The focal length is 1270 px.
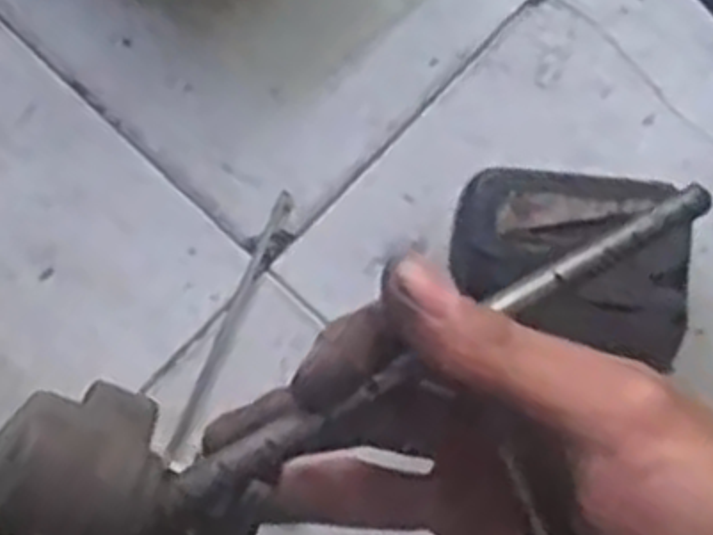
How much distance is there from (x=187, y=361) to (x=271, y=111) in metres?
0.146

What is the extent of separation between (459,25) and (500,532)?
42.4 centimetres

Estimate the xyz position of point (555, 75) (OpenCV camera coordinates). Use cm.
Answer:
(11.3, -11.0, 71.8)

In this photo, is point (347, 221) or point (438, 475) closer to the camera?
point (438, 475)

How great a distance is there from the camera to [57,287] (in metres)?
0.702

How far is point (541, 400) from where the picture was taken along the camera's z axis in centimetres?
30.5

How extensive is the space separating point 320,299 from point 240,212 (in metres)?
0.066

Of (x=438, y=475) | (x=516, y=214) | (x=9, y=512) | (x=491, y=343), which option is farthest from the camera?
(x=516, y=214)

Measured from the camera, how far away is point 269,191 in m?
0.704

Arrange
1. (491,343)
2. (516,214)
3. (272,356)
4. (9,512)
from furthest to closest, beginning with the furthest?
(272,356)
(516,214)
(491,343)
(9,512)

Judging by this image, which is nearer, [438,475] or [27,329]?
[438,475]

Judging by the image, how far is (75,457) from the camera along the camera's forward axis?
0.928ft

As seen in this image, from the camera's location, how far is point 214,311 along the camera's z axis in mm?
695

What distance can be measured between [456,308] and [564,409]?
1.43 inches

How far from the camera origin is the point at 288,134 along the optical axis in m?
0.710

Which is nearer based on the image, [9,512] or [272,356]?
[9,512]

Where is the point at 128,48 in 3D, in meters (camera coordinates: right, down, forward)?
(-0.128, -0.123, 0.725)

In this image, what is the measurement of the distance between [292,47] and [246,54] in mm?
26

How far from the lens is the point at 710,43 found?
0.712m

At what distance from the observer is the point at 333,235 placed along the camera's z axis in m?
0.699

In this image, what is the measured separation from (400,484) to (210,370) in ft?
1.123

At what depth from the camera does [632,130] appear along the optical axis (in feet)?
2.330

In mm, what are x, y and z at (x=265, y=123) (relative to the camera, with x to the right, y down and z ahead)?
(-50, -80, 713)
